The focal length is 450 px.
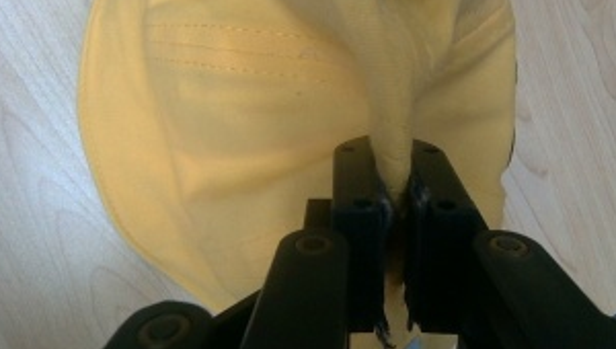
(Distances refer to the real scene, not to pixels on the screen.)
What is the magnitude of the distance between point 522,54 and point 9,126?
0.800 ft

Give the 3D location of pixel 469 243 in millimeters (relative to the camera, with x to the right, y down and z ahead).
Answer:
(28, 12, 77)

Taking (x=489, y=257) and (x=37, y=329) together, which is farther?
(x=37, y=329)

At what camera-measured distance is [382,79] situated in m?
0.09

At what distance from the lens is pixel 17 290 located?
0.671ft

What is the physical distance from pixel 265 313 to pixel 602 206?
26.6 centimetres

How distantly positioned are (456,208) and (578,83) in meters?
0.21

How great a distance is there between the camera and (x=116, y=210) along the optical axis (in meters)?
0.20

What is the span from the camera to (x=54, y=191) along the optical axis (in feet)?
0.65

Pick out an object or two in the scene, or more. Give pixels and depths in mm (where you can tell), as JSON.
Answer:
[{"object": "hat", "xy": [245, 85]}, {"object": "fabric", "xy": [389, 181], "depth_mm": 94}]

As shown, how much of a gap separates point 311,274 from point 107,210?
160 mm

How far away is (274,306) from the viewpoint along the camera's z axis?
2.37 inches

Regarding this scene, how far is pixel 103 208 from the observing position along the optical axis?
0.20m

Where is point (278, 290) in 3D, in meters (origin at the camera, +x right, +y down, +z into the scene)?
(-0.004, 0.016, 0.063)

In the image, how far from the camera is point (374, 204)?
0.08 metres

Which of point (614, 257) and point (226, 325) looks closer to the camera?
point (226, 325)

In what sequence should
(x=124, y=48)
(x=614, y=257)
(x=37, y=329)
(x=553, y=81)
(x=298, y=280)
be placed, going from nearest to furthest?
(x=298, y=280) < (x=124, y=48) < (x=37, y=329) < (x=553, y=81) < (x=614, y=257)

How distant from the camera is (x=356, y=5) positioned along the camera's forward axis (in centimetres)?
8.6
